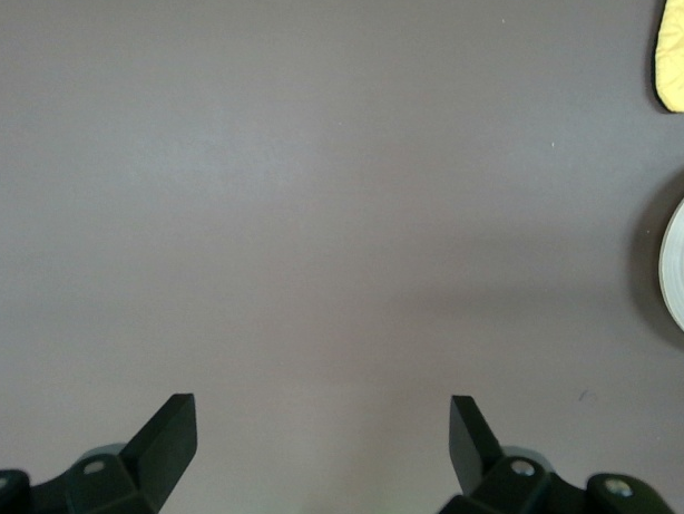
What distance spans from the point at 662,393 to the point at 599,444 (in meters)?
0.121

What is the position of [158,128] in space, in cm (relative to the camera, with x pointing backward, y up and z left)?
(-61.4, 18.1, 26.0)

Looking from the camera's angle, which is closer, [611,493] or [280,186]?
[611,493]

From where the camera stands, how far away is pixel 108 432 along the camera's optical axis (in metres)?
0.687

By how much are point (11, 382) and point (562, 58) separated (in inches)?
37.28

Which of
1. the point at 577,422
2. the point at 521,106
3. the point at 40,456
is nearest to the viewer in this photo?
the point at 521,106

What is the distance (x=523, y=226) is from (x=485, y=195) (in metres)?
0.071

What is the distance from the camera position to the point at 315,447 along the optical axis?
26.56 inches

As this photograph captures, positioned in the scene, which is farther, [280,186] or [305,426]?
[305,426]

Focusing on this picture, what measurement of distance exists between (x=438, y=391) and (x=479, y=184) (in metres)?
0.314

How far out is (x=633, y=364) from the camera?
2.077ft

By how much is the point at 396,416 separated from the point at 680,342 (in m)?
0.436

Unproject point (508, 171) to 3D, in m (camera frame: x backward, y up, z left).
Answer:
(-0.600, 0.120, -0.234)

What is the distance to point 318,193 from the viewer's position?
61.6cm

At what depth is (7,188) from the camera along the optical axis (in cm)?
63.6

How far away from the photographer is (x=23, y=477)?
0.101 metres

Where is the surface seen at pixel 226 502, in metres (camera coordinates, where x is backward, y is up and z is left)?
(-0.696, -0.397, 0.187)

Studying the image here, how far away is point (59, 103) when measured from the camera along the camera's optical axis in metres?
0.615

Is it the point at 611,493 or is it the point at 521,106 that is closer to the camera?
the point at 611,493

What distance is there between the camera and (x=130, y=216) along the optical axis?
63.4 centimetres

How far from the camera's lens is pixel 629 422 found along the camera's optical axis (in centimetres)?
64.6

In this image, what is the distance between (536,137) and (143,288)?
1.997ft

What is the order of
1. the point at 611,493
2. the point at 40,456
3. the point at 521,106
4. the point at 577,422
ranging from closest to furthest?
1. the point at 611,493
2. the point at 521,106
3. the point at 577,422
4. the point at 40,456
